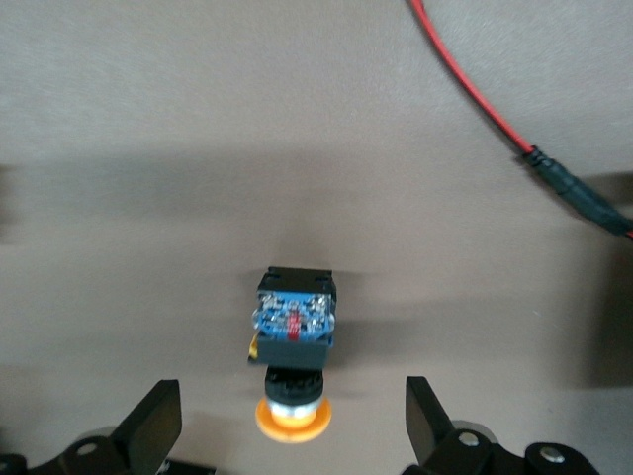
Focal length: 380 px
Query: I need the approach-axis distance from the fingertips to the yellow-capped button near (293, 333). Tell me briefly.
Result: Looks like 0.3in.
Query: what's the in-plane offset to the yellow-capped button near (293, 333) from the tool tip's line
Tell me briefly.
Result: I'd say 0.1in to the left and 0.8in up.
